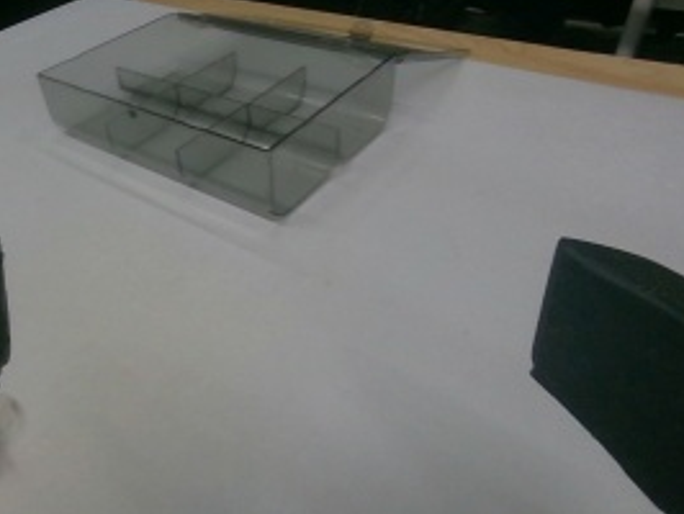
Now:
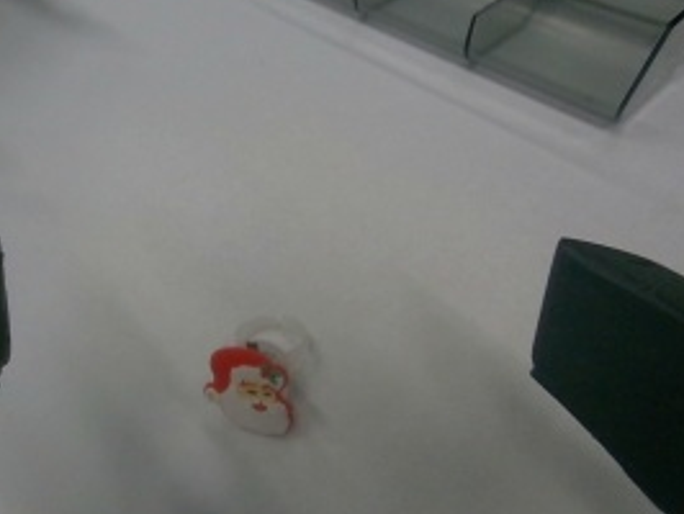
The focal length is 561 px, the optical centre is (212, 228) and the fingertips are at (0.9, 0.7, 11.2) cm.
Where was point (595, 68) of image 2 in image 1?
[272, 178]
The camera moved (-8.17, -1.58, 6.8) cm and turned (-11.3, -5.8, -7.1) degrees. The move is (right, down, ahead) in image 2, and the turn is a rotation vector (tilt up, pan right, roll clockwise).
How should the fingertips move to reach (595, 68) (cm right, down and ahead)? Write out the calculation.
Same point in image 1: (272, 178)
Lens distortion: small
Without the rotation = (272, 178) rotated by (11.3, 5.8, 7.1) degrees = (347, 73)
Parallax in x = 347 - 595 = -248 px
Pixels from centre = 347 - 212 = 135 px
Depth = (focal length · move right - pixels from centre · move ahead) / parallax = (561 · (-8.17) - 135 · 6.8) / (-248) = (-4583.37 - 918) / (-248) = -5501.37 / (-248) = 22.2 cm
Right of the camera ≈ 15.3 cm
Down from the camera ≈ -6.4 cm
From the fingertips = (right, down, depth) - fingertips = (15.3, -6.4, 22.2) - (0.9, 0.7, 11.2) = (14.4, -7.1, 11.0) cm
Between the fingers? no
